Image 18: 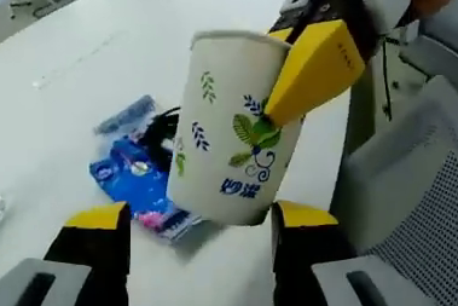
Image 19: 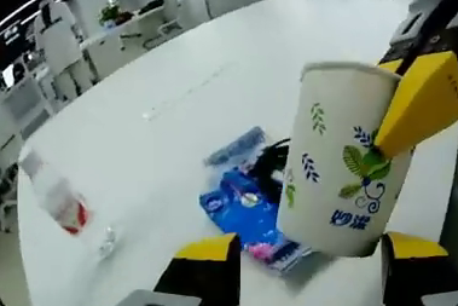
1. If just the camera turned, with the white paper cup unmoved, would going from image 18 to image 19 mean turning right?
No
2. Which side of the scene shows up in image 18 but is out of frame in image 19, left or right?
Right
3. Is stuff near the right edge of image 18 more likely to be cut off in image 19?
Yes
